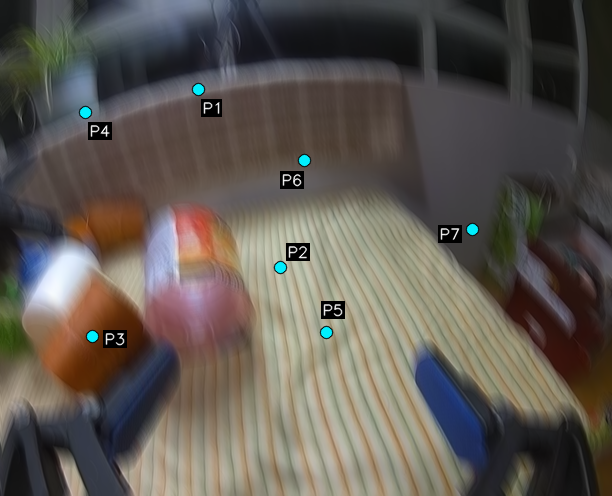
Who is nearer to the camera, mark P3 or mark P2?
mark P3
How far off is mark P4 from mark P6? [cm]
40.0
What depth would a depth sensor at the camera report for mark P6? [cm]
38.9
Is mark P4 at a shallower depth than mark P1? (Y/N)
N
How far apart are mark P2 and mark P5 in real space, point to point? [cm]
9.7
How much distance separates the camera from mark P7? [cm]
55.7
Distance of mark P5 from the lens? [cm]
21.2
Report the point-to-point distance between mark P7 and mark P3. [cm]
66.7
